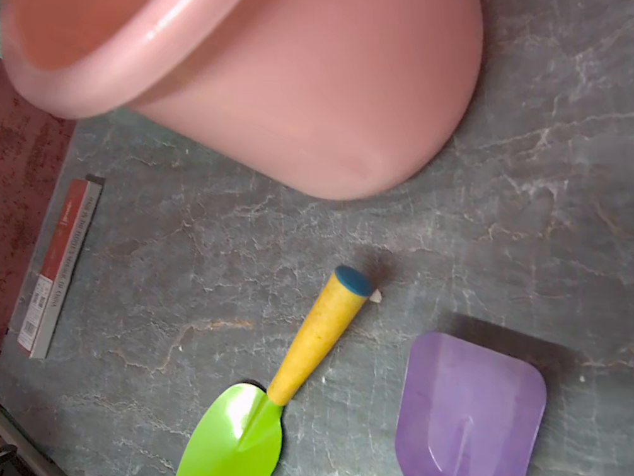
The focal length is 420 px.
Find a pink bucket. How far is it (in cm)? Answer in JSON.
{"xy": [300, 51], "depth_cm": 15.6}
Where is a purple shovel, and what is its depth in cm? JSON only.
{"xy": [473, 403], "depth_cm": 22.3}
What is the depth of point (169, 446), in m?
0.347
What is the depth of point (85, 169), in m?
0.522
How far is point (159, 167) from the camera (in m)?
0.441
